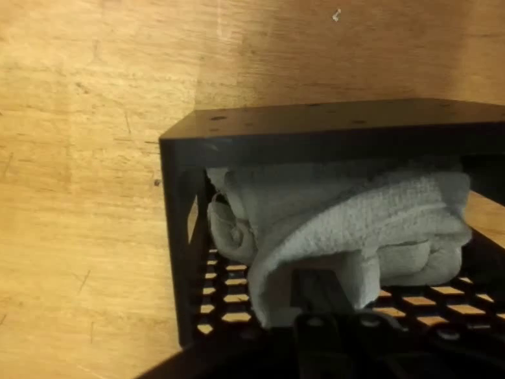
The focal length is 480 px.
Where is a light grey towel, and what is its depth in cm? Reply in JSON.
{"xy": [326, 216], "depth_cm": 18.4}
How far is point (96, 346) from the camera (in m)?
0.328
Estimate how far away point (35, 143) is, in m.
0.285
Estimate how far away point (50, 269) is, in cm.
31.1
